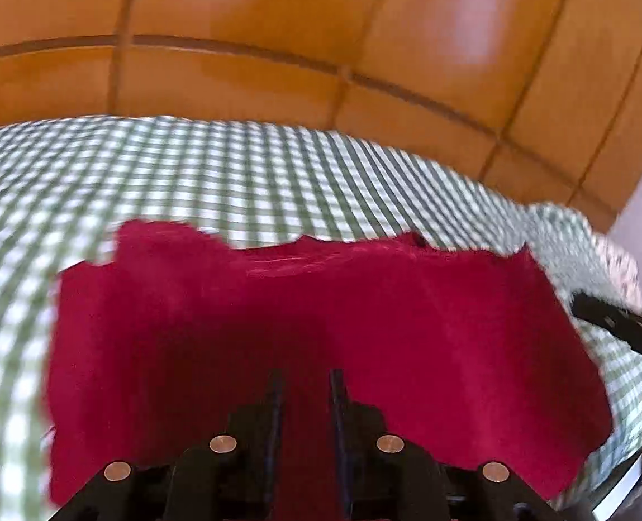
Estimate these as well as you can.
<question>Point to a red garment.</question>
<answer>(308, 323)</answer>
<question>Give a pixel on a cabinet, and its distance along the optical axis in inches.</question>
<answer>Can't see any cabinet</answer>
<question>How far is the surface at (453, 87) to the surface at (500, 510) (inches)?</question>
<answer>27.8 in</answer>
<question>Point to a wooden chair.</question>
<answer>No wooden chair in this image</answer>
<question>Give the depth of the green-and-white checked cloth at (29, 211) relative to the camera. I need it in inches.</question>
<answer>10.0 in</answer>
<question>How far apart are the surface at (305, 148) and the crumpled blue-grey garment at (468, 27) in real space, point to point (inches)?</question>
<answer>Not in the image</answer>
